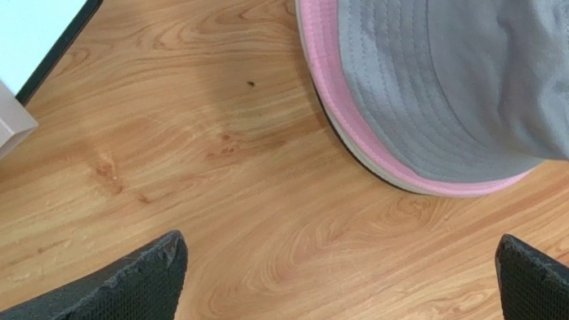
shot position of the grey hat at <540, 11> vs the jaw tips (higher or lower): Higher.
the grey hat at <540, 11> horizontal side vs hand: Right.
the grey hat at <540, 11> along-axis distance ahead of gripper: 11.2 cm.
